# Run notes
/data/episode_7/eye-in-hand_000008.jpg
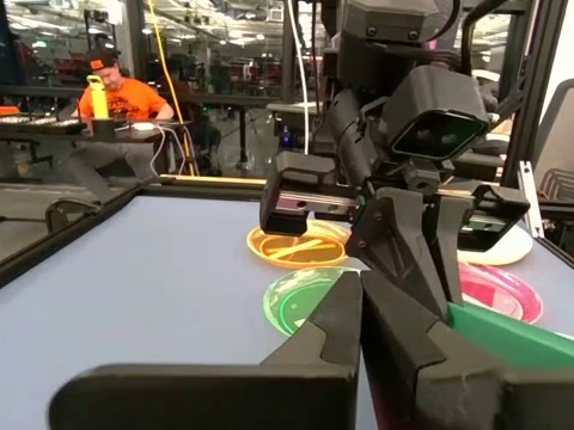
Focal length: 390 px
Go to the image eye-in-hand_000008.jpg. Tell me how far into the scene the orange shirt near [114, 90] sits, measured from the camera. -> 2.46 m
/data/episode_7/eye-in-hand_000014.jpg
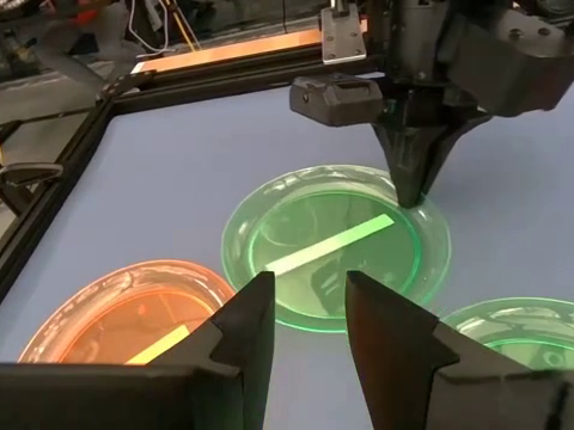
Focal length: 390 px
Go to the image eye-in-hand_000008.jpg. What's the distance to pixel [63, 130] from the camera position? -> 1.94 m
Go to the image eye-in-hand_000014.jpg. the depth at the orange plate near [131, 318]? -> 0.26 m
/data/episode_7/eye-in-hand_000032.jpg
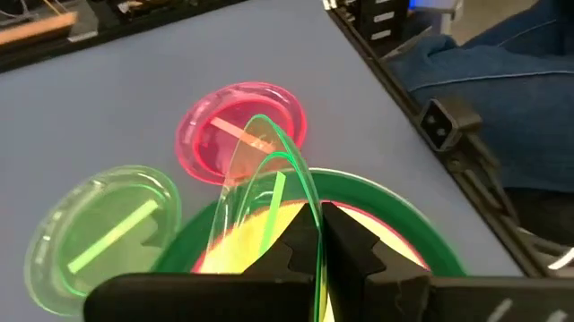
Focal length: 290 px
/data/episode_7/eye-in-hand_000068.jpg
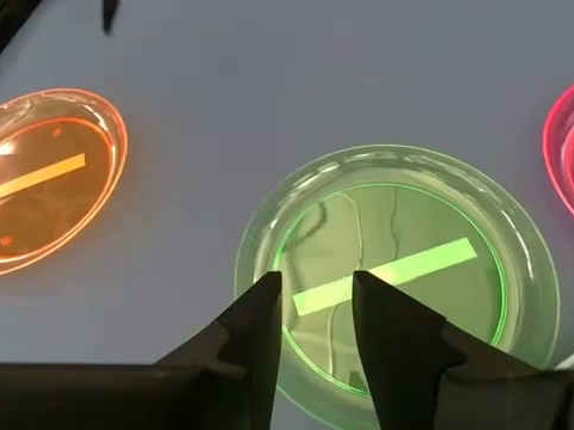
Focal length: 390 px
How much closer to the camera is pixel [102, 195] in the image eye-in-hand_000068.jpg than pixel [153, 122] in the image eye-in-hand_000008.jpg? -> 1.97 m
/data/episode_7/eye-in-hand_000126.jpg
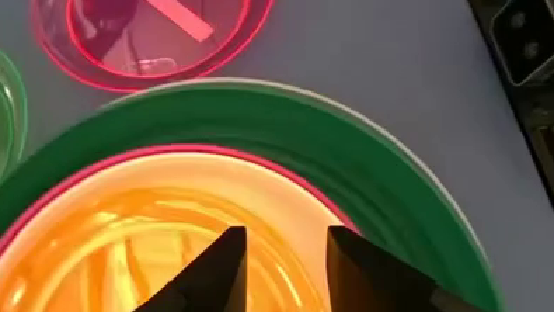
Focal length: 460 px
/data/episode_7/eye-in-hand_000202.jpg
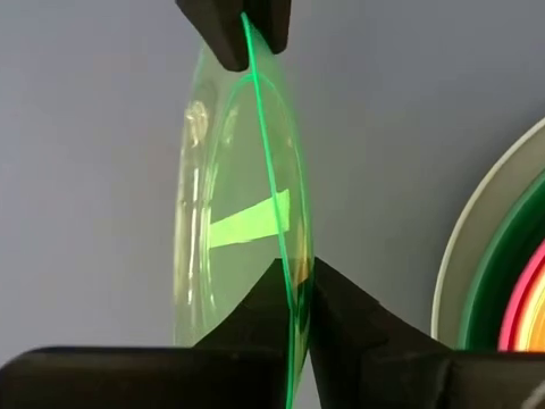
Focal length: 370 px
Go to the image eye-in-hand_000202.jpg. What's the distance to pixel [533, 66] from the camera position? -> 0.19 m
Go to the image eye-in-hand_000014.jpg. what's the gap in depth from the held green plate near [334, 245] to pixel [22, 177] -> 0.12 m
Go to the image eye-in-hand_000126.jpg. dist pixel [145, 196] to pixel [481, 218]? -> 0.17 m
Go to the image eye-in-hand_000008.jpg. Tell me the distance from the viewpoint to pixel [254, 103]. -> 3.25 m
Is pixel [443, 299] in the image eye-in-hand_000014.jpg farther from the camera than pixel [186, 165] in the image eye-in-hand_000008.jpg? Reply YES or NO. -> NO
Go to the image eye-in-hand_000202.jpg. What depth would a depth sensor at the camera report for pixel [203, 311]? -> 0.22 m
